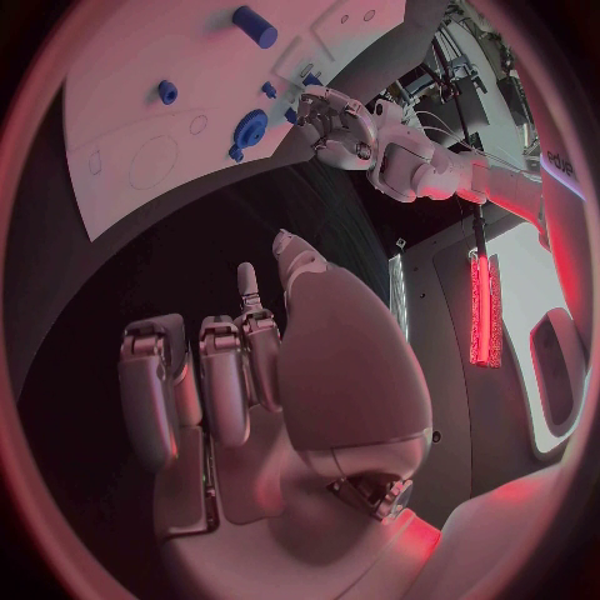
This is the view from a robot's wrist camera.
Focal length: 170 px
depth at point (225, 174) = 31.1 cm
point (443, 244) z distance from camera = 180.3 cm
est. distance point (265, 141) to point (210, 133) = 16.9 cm
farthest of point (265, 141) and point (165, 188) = point (265, 141)
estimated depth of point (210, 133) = 16.6 cm
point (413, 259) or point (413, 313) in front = point (413, 313)
